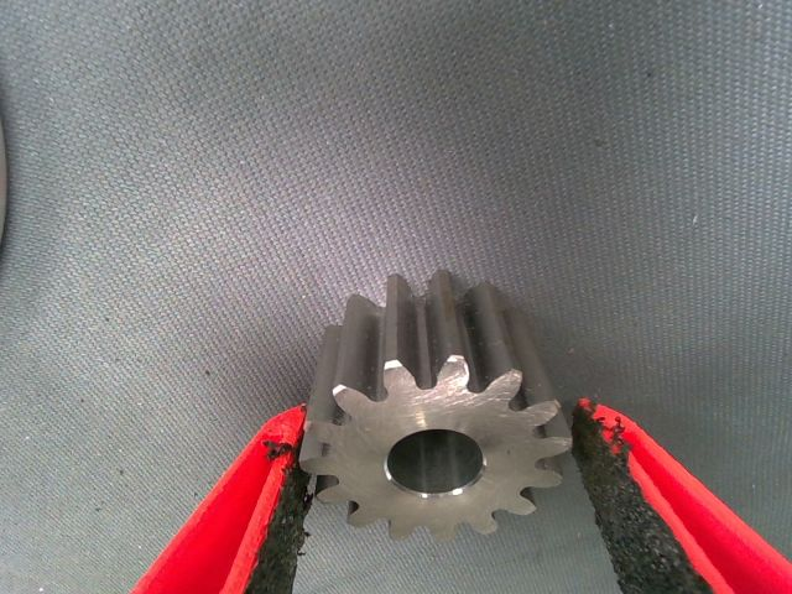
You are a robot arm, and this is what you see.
how wide the smaller gear is?
A. 60 millimeters
B. 86 millimeters
C. 123 millimeters
D. 42 millimeters
D
